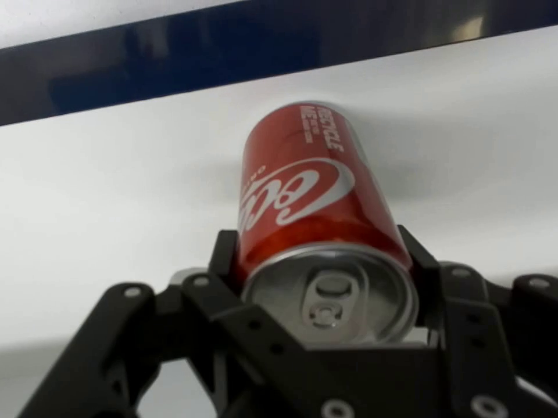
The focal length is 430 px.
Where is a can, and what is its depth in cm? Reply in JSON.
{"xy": [322, 260], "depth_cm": 12.6}
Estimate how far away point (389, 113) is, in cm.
20.6
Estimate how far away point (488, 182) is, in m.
0.249
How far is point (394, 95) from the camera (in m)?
0.198
